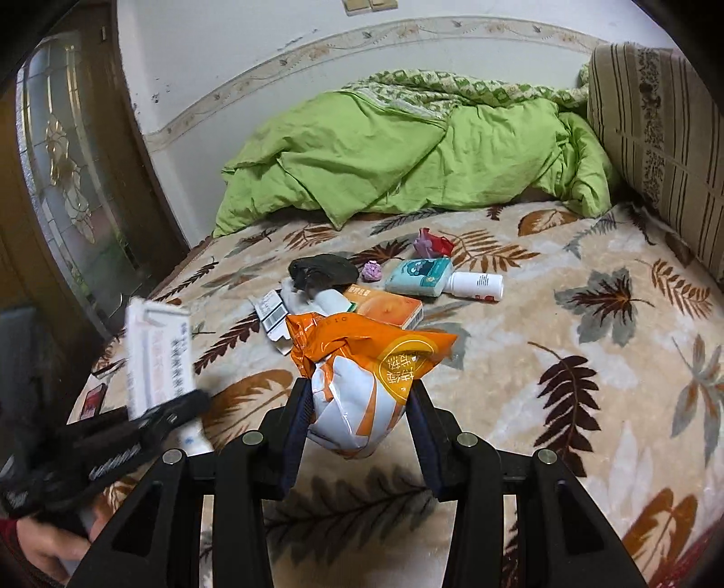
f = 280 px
From the camera's point of view, which is nearer: the surface at (475, 530) or the surface at (416, 523)?
the surface at (475, 530)
From the camera's point of view, which is nearer: the surface at (244, 108) or the surface at (268, 346)?
the surface at (268, 346)
From the camera's point of view, which is nearer: the surface at (525, 381) or the surface at (207, 427)?
the surface at (525, 381)
